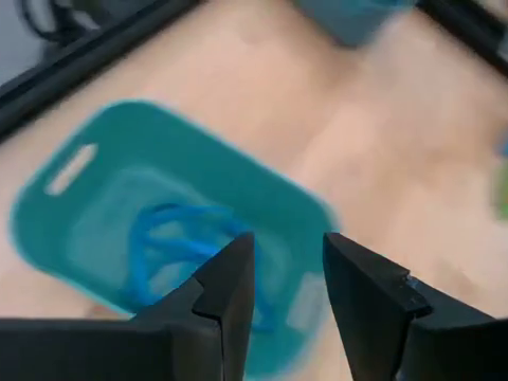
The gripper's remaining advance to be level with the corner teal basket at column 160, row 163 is 5.0 inches.
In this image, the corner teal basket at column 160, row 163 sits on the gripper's left.
